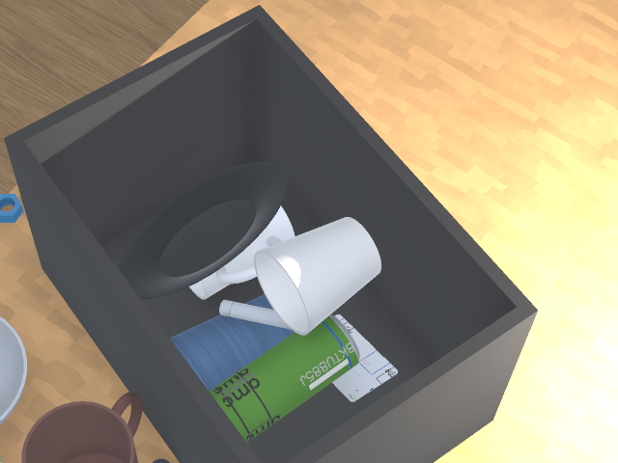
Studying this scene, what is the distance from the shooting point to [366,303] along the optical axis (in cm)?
123.0

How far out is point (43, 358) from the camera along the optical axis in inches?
46.88

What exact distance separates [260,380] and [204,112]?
0.286 meters

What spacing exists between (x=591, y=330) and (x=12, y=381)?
1.813 feet

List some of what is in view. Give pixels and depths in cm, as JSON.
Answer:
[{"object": "nut", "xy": [14, 212], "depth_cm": 125.7}, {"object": "mug", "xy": [85, 433], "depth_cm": 109.8}]

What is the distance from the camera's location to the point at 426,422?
1.029 meters

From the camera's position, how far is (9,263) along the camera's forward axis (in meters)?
1.242

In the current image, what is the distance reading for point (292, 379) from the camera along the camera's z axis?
1043 mm

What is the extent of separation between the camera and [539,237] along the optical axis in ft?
4.199

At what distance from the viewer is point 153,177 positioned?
4.006 ft

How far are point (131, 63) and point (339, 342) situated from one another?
4.864 feet

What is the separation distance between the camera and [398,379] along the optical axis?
3.901 feet

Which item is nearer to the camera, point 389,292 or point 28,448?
point 28,448

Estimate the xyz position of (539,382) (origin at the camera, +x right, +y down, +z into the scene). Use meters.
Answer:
(0.218, 0.143, 1.196)

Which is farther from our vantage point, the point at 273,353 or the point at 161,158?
the point at 161,158

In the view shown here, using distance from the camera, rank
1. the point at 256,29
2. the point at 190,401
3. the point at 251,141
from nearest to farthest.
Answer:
1. the point at 190,401
2. the point at 256,29
3. the point at 251,141

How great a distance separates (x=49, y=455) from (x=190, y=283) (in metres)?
0.196

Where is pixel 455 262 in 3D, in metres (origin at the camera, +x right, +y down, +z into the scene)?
(0.121, 0.026, 1.041)
